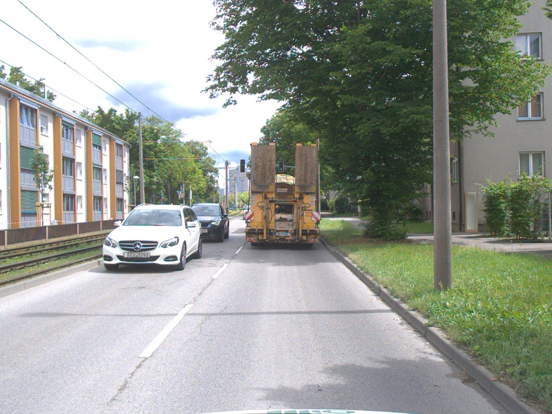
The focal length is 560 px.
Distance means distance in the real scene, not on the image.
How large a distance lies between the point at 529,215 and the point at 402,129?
17.4ft

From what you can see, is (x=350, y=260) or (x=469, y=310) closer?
(x=469, y=310)

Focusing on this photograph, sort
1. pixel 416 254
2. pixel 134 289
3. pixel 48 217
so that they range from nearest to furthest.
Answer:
1. pixel 134 289
2. pixel 416 254
3. pixel 48 217

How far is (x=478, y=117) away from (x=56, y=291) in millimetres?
16355

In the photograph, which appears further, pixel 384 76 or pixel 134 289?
pixel 384 76

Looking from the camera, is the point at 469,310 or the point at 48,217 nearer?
the point at 469,310

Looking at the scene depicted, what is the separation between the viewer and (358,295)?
971cm

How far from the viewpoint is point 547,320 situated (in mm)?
5839

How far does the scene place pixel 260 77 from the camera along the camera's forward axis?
20.3 meters

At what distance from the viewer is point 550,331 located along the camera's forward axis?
5.22 meters

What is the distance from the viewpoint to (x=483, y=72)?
56.8 feet

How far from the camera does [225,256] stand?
16988mm

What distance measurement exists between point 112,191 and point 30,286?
151 feet

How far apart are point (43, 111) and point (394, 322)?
1483 inches

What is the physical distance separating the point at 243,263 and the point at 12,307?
7065mm

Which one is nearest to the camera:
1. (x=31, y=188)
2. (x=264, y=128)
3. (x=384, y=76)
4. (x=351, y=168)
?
(x=384, y=76)

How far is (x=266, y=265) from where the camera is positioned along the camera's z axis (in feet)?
47.5

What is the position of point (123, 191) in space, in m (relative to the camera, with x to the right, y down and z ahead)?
(-14.22, -1.34, 52.21)

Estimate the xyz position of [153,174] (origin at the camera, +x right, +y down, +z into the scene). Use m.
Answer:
(-13.82, -3.51, 63.08)

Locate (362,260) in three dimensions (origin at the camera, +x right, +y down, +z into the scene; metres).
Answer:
(2.04, 1.22, 13.21)

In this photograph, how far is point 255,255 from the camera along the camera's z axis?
56.5 ft

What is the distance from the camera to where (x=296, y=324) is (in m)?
7.31

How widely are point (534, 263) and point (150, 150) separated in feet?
195
